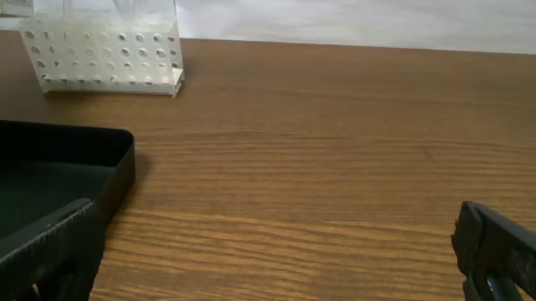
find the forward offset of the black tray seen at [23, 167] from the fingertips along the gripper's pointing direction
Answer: Around 20.5 cm forward.
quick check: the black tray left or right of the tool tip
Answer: Should be left.
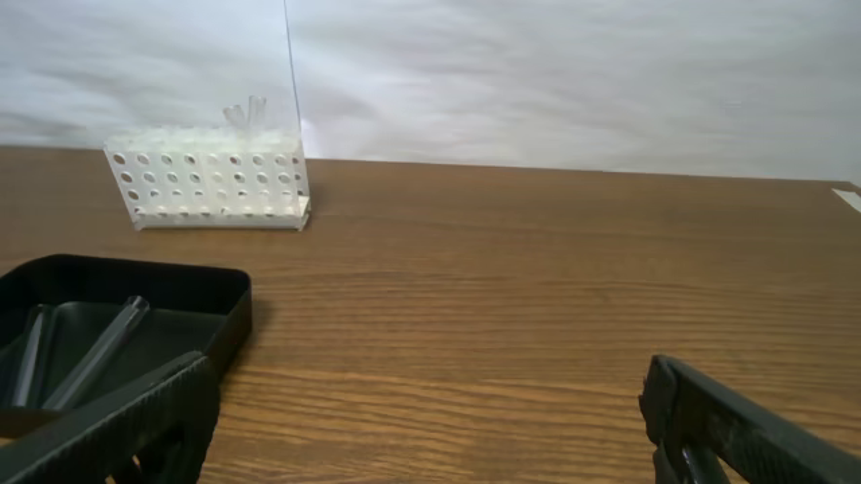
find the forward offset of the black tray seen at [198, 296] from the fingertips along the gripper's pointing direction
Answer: Around 20.9 cm forward.
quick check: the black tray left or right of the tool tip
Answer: Should be left.
